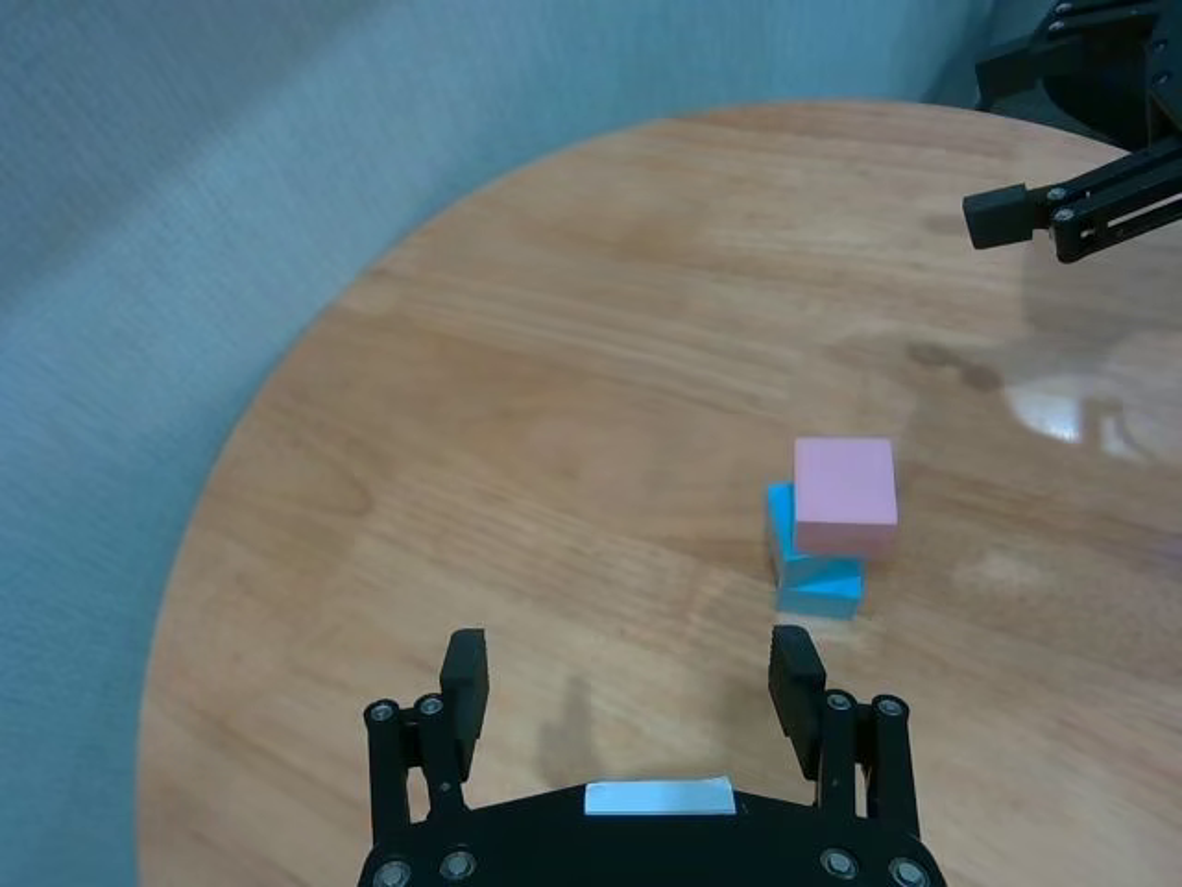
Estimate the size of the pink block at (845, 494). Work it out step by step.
Real size ≈ 4.0 cm
Opposite edges: (845, 438), (845, 555)
Size in the image = 555 - 438 = 117 px
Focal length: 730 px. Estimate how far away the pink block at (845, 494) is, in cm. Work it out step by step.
Distance from the camera = focal length × real size / size in the image = 730 × 4.0 / 117 = 25.0 cm
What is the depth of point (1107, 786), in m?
0.25
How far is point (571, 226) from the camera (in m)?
0.44
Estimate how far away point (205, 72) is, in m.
0.33
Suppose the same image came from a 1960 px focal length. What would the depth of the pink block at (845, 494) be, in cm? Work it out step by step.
Distance from the camera = focal length × real size / size in the image = 1960 × 4.0 / 117 = 67.0 cm
